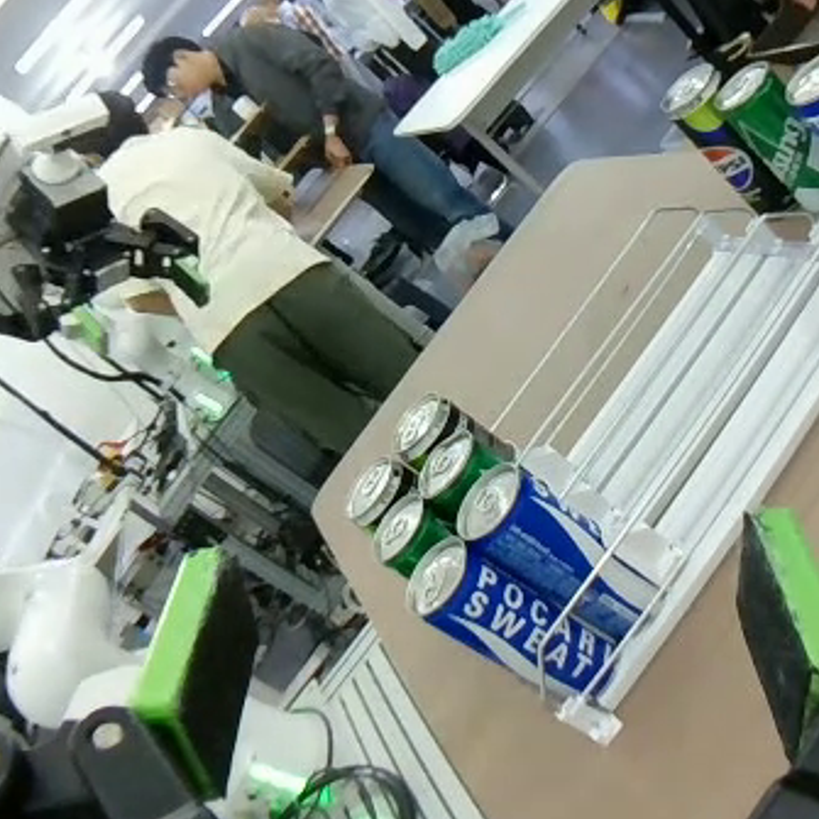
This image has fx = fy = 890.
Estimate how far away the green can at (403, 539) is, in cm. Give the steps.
Actual size ≈ 4.3 cm
Opposite edges: (383, 560), (429, 513)
Size in pixels = √((429 − 383)² + (560 − 513)²) = 66 px
Distance from the camera = focal length × actual size / size in pixels = 890 × 4.3 / 66 = 58.0 cm
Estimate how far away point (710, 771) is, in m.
0.430
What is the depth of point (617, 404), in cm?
72.2
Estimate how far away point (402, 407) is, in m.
1.097
